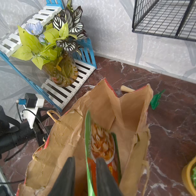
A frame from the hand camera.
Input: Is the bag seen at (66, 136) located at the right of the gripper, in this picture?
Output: Nope.
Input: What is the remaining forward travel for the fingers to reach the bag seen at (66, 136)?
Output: Approx. 12.0cm.
